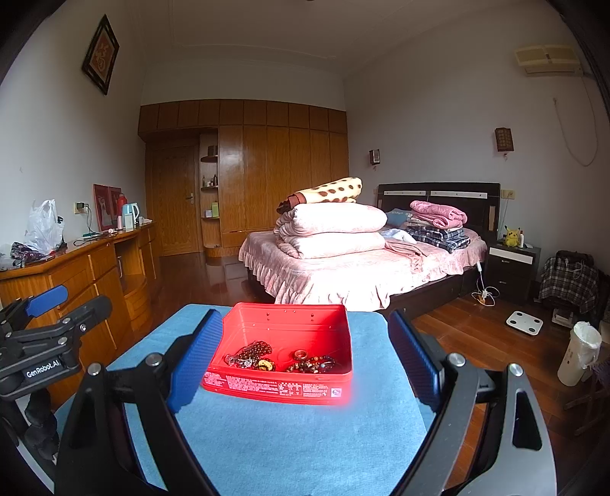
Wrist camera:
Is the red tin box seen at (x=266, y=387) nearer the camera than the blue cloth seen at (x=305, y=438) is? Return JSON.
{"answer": false}

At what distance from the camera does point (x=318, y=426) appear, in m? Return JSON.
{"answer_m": 0.26}

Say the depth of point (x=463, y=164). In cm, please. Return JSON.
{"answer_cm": 203}

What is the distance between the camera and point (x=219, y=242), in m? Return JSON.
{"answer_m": 3.60}

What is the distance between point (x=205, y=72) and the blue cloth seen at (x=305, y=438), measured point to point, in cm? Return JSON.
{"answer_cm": 440}

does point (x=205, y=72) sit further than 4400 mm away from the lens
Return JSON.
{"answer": false}

